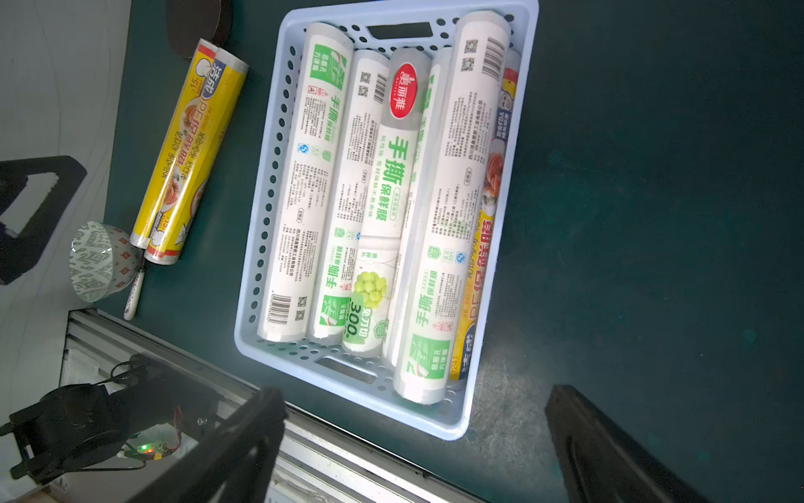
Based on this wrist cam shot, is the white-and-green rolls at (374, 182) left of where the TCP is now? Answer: yes
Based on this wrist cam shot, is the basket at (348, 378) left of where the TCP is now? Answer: yes
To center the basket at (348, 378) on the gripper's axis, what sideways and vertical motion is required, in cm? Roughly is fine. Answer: The gripper should go 6 cm left and 14 cm down.
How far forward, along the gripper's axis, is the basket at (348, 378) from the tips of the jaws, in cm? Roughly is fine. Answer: 12 cm from the fingertips.
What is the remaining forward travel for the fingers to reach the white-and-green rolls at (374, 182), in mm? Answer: 223 mm.
